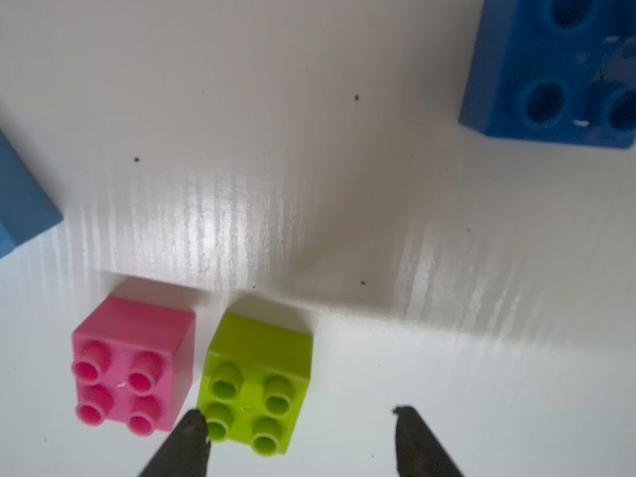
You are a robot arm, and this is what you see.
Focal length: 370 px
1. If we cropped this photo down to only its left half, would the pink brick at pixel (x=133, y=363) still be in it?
Yes
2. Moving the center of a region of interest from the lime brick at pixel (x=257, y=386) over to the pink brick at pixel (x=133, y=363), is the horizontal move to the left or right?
Left
